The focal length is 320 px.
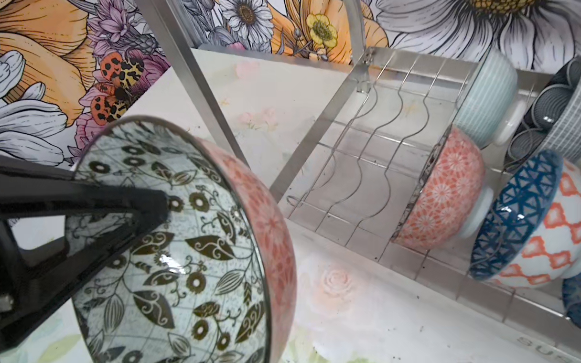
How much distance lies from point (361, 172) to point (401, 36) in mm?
229

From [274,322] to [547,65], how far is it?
51.0 centimetres

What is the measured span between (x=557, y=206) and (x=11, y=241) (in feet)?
0.959

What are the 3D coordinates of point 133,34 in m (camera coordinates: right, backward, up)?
(-0.319, -0.703, 0.279)

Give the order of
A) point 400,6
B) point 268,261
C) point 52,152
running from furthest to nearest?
point 52,152 > point 400,6 > point 268,261

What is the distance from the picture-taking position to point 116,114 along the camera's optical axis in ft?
2.332

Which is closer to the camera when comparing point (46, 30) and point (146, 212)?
point (146, 212)

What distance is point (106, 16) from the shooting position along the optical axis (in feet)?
2.145

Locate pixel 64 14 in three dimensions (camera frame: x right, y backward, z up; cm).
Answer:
(-38.5, -59.8, 26.6)

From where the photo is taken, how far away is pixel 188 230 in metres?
0.171

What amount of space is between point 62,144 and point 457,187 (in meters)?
0.689

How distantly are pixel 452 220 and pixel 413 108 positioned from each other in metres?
0.262

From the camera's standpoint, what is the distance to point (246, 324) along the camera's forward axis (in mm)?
154

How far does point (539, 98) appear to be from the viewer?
1.132 ft

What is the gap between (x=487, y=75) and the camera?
29.4cm

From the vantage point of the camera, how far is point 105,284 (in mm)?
162

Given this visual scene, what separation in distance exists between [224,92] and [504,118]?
1.549 feet

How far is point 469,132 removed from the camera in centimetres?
31.1

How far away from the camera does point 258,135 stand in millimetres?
529

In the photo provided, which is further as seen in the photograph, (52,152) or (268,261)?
(52,152)

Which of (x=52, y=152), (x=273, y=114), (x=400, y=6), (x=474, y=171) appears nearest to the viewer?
(x=474, y=171)

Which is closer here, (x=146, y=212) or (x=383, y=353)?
(x=146, y=212)

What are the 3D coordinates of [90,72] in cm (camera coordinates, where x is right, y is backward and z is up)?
(-37.8, -65.2, 19.0)
